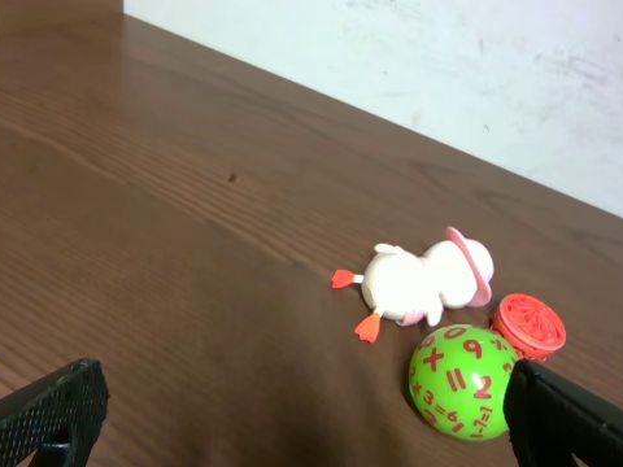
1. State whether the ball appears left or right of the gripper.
right
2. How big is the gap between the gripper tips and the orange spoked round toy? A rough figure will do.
~29 centimetres
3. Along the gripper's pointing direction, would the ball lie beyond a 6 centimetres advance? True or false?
true
